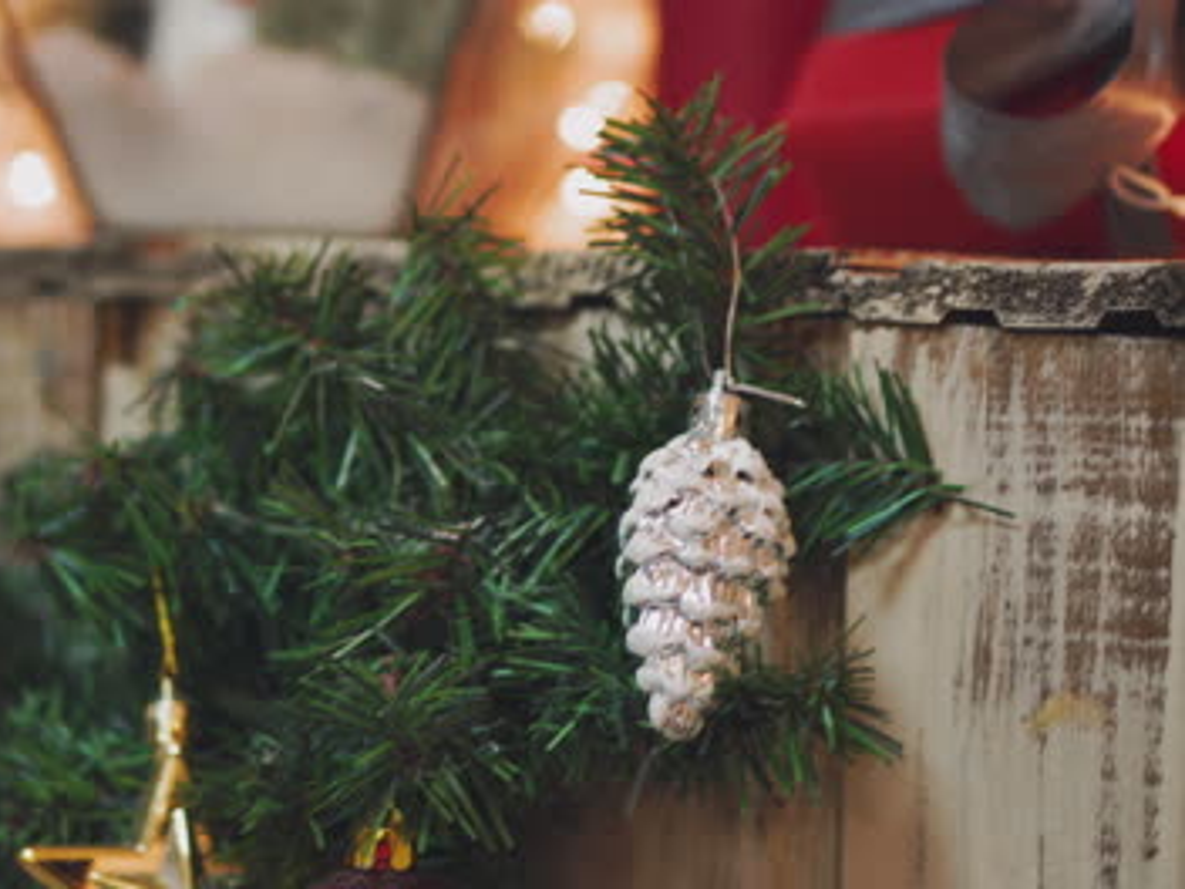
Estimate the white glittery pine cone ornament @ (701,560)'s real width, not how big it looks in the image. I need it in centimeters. 4.0
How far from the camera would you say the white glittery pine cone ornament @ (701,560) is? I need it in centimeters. 53.1
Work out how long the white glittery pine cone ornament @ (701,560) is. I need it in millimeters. 88
